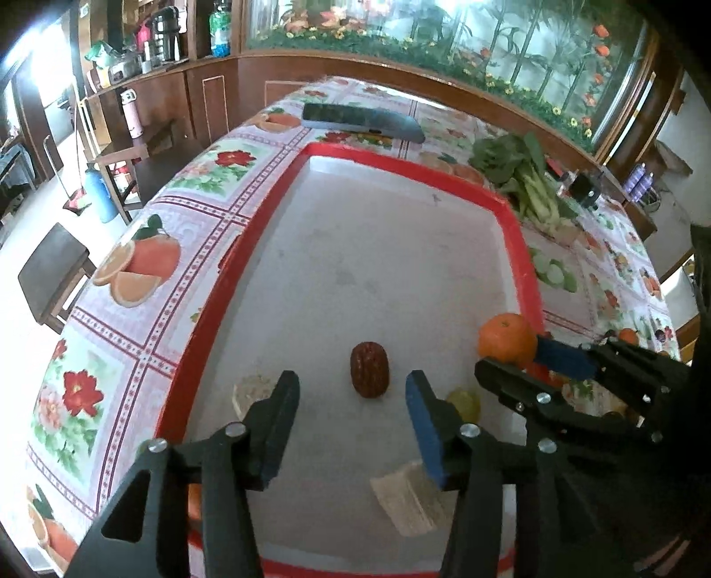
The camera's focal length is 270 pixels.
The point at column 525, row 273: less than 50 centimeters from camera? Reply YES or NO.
YES
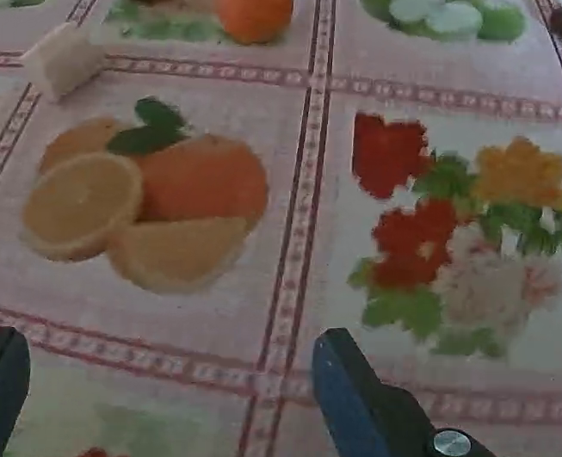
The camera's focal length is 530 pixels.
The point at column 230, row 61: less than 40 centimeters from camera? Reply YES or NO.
YES
